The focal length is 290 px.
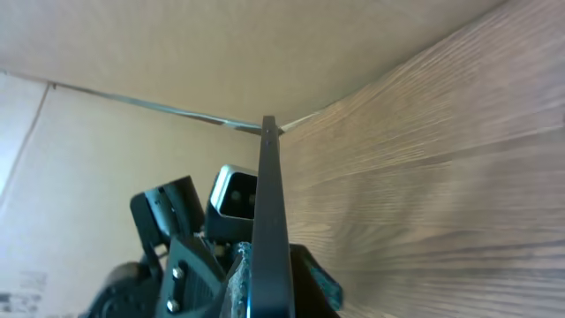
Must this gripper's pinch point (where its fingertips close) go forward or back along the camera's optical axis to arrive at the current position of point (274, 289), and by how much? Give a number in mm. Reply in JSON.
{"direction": "back", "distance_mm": 30}

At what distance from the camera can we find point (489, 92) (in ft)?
1.056

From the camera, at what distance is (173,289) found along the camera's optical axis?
19.8 centimetres

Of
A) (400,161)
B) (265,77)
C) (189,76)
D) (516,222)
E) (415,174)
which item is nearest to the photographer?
(516,222)

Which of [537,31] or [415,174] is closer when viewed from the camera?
[537,31]

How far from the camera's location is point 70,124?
2.824 ft

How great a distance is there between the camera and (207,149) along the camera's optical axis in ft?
3.328

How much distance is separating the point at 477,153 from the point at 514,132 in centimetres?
4.1

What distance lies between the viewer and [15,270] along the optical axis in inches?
29.79

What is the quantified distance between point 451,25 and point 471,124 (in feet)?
0.451

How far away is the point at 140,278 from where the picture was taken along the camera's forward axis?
0.914ft

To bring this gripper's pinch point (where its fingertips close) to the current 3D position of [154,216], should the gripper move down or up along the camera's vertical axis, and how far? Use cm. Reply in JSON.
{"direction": "down", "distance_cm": 2.6}

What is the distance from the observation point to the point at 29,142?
2.672ft

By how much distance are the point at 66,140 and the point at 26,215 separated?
22.8cm

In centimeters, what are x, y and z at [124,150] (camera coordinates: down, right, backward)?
(-2.2, -49.5, -91.1)

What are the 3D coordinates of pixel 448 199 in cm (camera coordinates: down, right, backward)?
(5.0, 20.3, -34.5)

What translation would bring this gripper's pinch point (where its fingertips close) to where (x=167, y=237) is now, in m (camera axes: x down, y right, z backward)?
(0.046, -0.115, -0.196)

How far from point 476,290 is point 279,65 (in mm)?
439

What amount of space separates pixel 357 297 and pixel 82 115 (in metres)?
0.916

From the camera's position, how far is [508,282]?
27.3cm

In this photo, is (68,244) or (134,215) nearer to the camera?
(134,215)

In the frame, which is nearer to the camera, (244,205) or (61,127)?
(244,205)

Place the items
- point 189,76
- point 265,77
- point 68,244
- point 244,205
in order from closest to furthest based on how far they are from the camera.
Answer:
point 244,205
point 265,77
point 189,76
point 68,244

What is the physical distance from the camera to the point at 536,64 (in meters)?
0.285

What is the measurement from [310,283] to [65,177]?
3.278 feet

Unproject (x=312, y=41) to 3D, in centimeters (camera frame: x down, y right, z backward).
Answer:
(-18.1, 5.0, -44.4)

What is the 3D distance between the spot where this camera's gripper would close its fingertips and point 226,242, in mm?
172
